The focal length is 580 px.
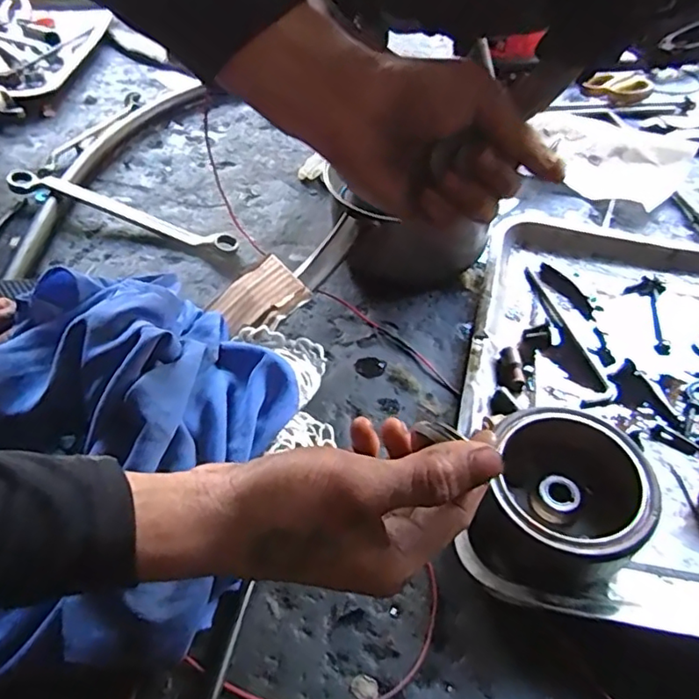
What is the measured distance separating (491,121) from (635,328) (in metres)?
0.306

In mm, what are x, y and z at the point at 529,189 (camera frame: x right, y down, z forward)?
(207, -185, 671)

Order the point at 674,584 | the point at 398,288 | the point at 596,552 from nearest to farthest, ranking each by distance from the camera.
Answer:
the point at 596,552 < the point at 674,584 < the point at 398,288

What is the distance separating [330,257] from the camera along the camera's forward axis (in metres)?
0.493

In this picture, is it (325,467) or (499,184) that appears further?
(499,184)

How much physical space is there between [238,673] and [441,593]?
0.132 metres

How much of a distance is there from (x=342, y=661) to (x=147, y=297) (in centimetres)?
27.5

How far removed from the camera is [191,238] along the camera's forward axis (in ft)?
1.978

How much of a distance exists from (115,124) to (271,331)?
492mm

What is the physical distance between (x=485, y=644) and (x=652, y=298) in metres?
0.363

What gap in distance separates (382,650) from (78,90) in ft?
2.776

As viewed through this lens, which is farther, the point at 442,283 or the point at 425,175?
the point at 442,283

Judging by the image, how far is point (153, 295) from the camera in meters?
0.422

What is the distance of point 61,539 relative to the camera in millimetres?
204

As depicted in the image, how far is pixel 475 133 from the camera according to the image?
30.1 centimetres

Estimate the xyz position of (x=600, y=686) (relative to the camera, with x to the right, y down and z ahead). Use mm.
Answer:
(145, 194, 332)

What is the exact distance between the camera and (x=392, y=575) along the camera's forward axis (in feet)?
0.774

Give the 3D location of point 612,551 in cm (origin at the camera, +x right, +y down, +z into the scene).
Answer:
(15.1, 11.6, 33.0)

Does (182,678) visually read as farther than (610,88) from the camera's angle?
No

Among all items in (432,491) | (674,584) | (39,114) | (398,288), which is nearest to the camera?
(432,491)

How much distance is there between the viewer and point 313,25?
27.3 cm

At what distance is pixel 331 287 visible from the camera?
565 millimetres

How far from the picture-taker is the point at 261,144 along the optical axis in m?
0.748
